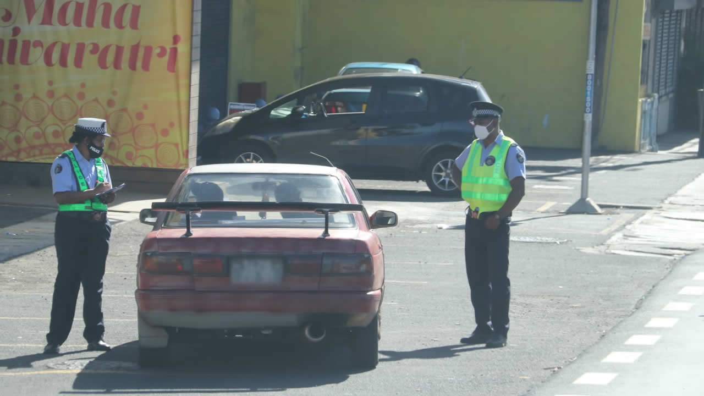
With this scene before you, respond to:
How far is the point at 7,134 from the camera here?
108ft

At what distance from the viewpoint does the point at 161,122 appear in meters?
32.3

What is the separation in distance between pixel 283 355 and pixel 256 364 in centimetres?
61

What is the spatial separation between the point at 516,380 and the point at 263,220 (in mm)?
2005

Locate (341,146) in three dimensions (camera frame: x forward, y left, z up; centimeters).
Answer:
(3419, 16, 82)

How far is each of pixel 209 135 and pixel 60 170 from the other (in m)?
19.9

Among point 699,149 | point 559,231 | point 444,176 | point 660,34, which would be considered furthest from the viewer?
point 660,34

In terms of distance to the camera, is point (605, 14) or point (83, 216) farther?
point (605, 14)

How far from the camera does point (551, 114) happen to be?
51.6 m

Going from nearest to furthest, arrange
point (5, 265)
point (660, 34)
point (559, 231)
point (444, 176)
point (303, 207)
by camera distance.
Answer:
point (303, 207)
point (5, 265)
point (559, 231)
point (444, 176)
point (660, 34)

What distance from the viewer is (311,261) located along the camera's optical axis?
1339 centimetres

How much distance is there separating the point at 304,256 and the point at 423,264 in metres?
10.0

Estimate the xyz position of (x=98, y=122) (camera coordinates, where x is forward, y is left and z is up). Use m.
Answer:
(15.37, 1.82, 0.54)

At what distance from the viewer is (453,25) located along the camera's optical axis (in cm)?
5209

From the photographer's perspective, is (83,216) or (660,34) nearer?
(83,216)

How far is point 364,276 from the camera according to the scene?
44.4 feet

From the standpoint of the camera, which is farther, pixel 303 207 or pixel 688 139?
pixel 688 139

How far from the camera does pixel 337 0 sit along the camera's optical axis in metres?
53.4

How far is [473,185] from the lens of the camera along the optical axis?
54.5 feet

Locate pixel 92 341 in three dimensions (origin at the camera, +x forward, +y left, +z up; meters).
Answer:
(15.37, 1.86, -1.03)

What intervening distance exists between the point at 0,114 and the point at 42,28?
152 cm

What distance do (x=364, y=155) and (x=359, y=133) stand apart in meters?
0.36

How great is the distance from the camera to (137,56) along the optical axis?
32.2 metres
